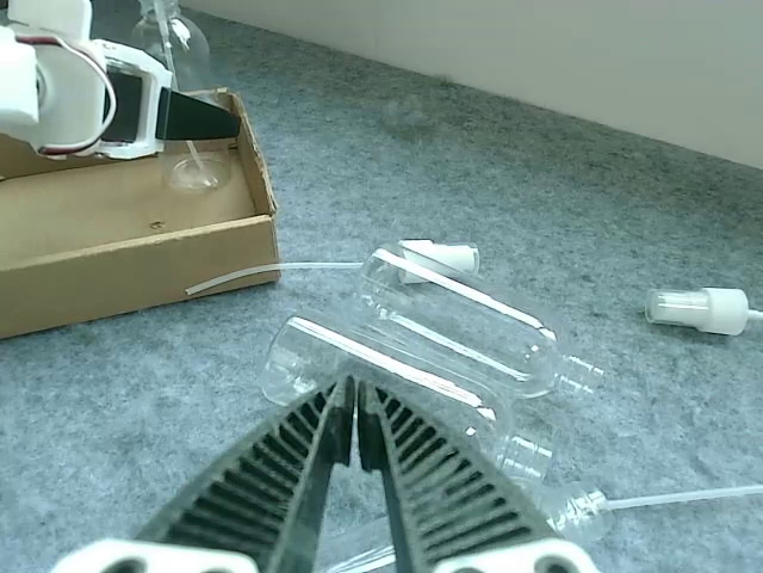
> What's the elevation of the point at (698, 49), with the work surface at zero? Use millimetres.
around 67 millimeters
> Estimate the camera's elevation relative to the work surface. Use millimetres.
around 196 millimeters
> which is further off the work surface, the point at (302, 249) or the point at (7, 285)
the point at (7, 285)
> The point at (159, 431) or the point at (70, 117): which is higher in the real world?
the point at (70, 117)
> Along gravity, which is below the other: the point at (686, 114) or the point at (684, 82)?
the point at (686, 114)
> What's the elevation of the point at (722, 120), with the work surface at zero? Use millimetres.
around 25 millimeters
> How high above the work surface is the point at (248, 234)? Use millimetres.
around 37 millimeters
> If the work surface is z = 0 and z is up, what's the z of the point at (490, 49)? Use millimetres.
around 33 millimeters
